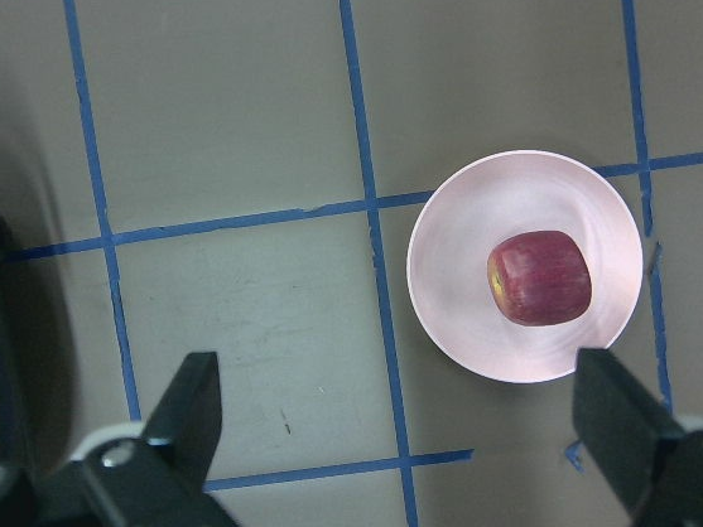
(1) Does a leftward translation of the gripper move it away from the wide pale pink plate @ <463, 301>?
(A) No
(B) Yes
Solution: (B)
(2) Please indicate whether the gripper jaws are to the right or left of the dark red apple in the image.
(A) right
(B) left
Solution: (B)
